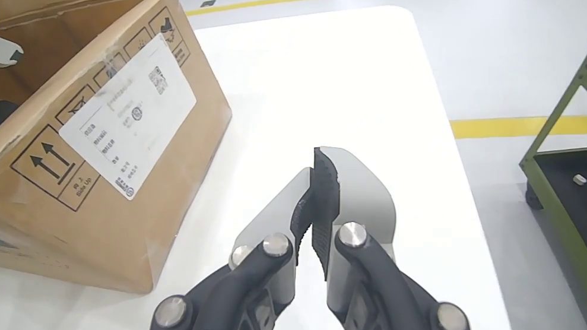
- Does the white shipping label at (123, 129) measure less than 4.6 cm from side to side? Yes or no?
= No
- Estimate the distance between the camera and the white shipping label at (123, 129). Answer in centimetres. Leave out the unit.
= 21.3
